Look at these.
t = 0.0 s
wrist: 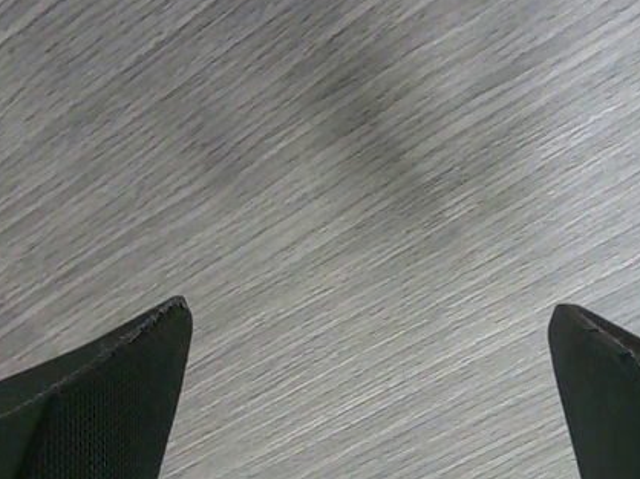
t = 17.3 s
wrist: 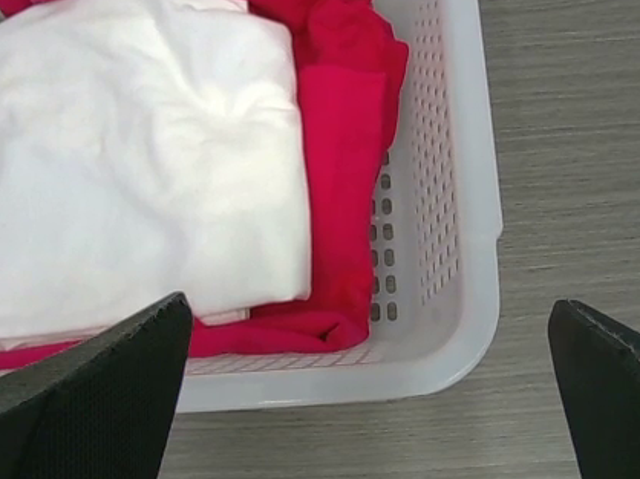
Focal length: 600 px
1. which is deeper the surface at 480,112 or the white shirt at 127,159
The white shirt at 127,159 is farther.
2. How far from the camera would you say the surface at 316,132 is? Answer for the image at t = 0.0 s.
Around 17.4 cm.
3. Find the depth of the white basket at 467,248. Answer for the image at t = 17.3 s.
Around 23.6 cm.
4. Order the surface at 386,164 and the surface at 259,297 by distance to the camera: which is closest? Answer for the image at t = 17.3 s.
The surface at 259,297, I think.
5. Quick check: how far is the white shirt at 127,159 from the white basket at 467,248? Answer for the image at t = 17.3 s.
Around 18.8 cm, point to point.
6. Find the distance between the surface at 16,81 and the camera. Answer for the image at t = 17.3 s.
It's 35.5 cm away.
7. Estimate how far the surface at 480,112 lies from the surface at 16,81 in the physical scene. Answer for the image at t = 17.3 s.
The distance is about 26.1 cm.
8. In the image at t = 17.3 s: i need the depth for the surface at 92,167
Around 33.3 cm.
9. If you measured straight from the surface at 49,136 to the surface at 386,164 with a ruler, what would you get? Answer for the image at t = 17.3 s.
They're about 18.8 cm apart.
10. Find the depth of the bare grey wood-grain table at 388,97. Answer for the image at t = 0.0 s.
Roughly 16.8 cm.
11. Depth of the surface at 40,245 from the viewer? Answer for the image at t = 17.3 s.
It's roughly 33.4 cm from the lens.
